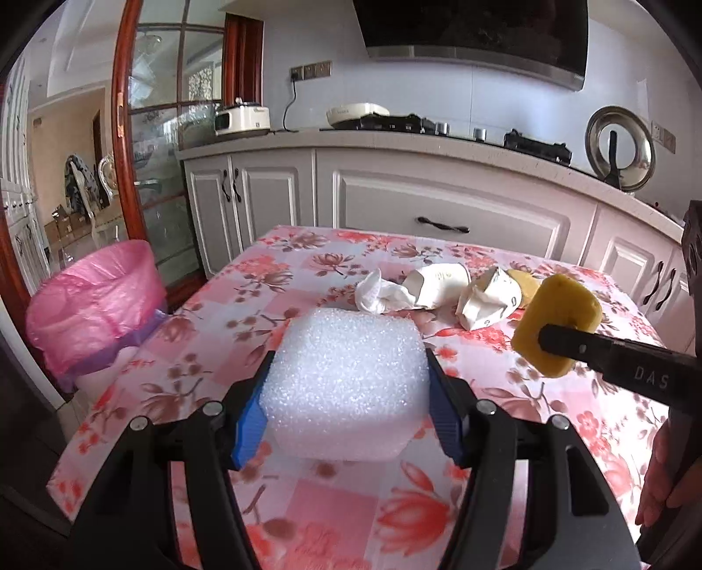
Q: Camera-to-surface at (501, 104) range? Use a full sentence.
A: The surface at (501, 104) has a depth from the camera of 30.2 in.
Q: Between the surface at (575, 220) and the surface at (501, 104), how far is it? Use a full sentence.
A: Taking depth into account, the surface at (501, 104) and the surface at (575, 220) are 26.8 in apart.
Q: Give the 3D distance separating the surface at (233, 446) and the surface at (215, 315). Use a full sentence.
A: distance from the surface at (233, 446) to the surface at (215, 315) is roughly 10.8 in
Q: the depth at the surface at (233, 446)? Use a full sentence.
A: The surface at (233, 446) is at a depth of 2.5 in.
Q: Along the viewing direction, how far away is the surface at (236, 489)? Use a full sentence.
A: From where the picture was taken, the surface at (236, 489) is about 5.5 in away.
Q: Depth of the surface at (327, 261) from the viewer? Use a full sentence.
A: The estimated depth of the surface at (327, 261) from the camera is 16.6 in.
